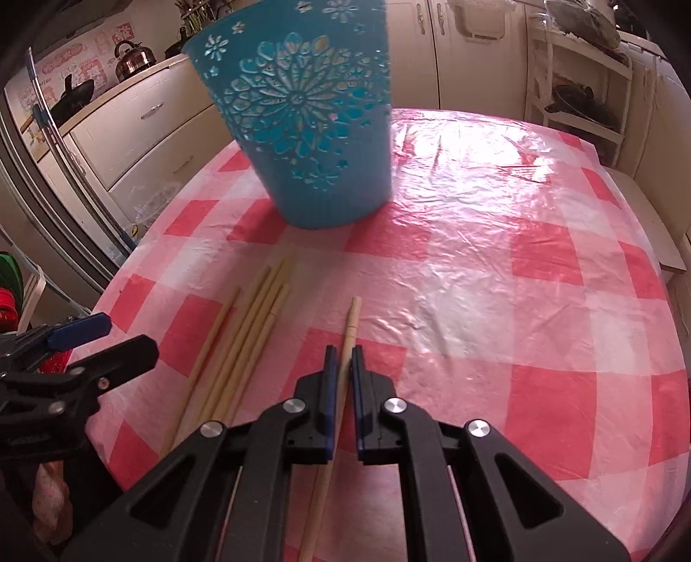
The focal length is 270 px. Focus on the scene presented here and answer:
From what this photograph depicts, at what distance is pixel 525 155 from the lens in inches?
8.02

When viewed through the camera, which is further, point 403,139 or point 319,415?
point 403,139

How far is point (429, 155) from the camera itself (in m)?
0.228

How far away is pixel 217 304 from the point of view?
171 mm

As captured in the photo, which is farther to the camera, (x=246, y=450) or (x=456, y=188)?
(x=456, y=188)

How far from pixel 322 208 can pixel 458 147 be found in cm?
17.1

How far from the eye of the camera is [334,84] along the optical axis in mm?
104

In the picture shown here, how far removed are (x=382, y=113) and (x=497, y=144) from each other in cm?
17.6

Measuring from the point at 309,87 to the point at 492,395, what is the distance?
0.568 ft

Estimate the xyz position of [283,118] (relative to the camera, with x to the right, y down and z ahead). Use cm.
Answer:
(-3.3, -9.0, 11.6)

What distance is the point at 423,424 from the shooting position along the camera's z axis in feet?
0.227

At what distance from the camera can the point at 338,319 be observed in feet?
0.481

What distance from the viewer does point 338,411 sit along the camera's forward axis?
116mm

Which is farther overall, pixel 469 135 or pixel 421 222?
pixel 469 135

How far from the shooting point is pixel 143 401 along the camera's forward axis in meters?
0.133

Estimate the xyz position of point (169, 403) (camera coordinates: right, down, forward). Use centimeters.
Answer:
(-11.3, 7.3, 13.1)

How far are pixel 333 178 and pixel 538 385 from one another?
165 mm
